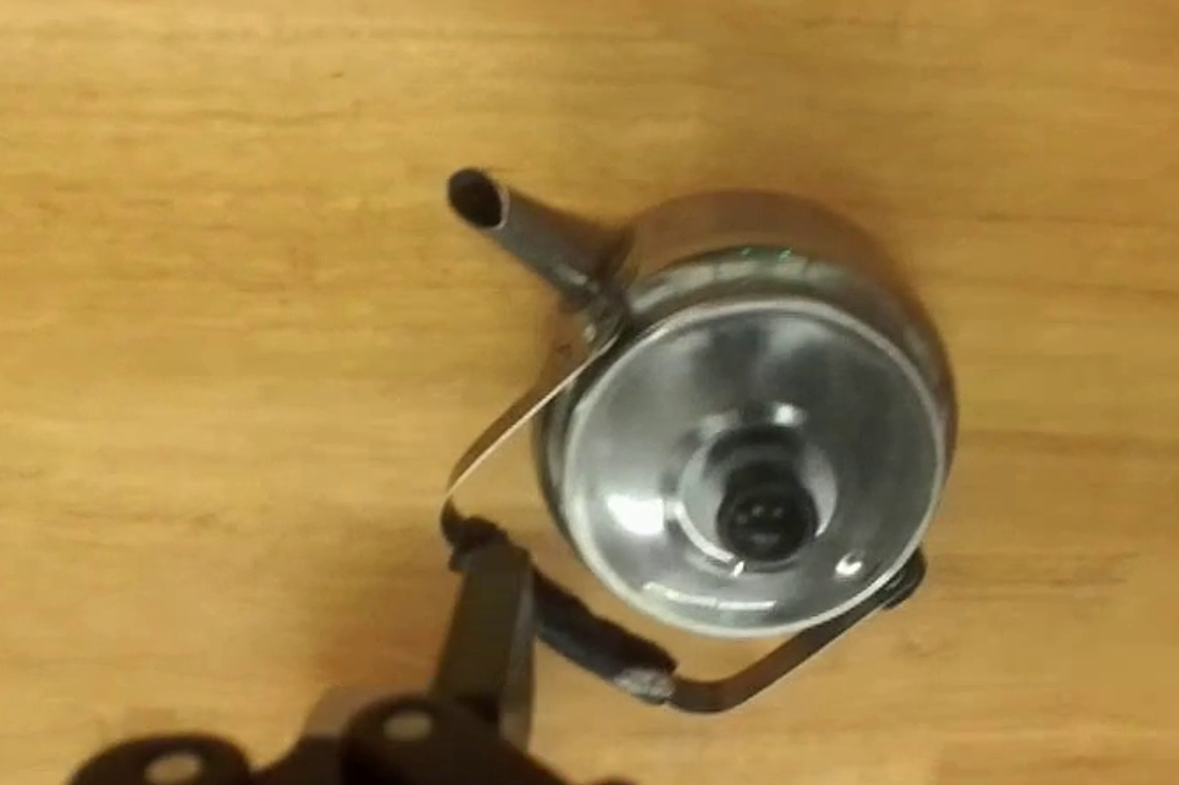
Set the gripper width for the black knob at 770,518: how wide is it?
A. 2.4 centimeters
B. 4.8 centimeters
A
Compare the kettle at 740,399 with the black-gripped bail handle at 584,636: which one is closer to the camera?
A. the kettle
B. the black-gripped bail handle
A
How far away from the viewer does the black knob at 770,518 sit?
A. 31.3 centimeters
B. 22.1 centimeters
A
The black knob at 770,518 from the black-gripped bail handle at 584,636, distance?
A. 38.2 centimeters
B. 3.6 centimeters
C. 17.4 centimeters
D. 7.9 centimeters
D
